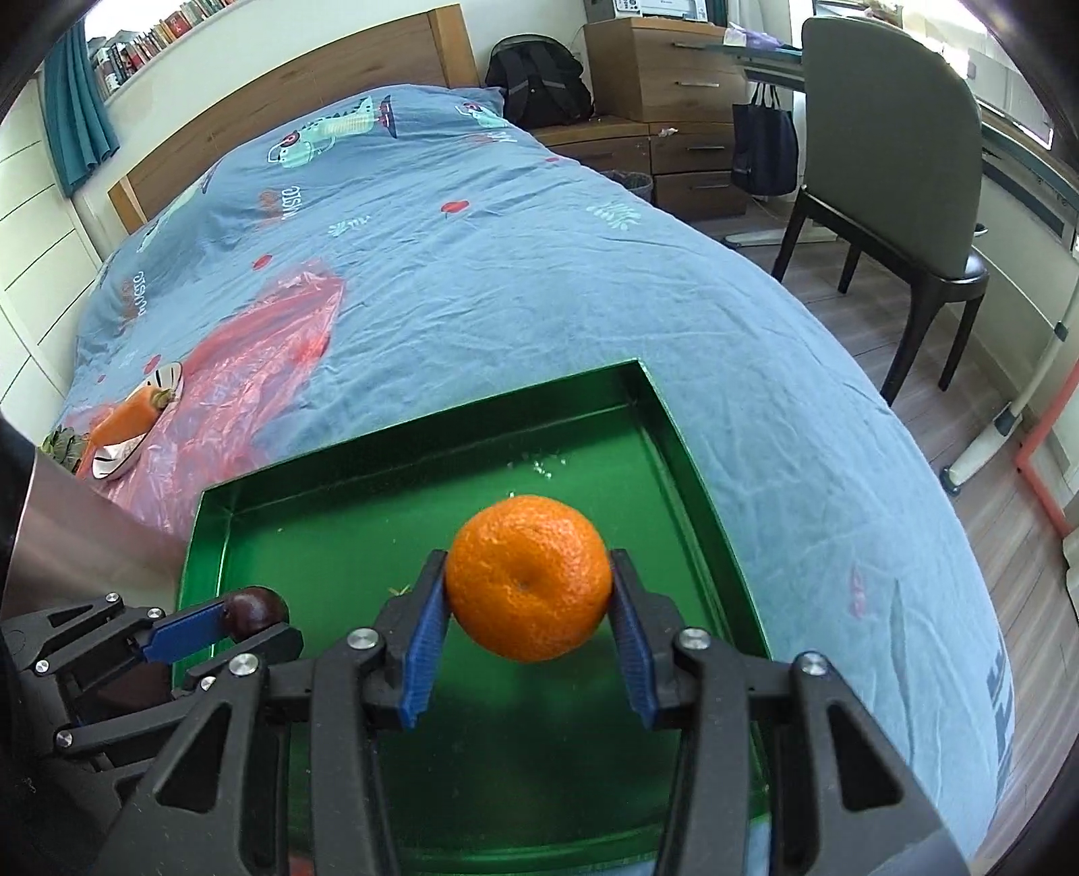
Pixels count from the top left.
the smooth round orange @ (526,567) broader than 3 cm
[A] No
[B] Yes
[B] Yes

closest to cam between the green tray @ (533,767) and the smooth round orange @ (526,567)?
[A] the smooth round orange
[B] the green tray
[A] the smooth round orange

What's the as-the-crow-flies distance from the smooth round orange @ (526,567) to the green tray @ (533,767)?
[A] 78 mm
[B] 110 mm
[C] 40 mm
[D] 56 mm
[B] 110 mm

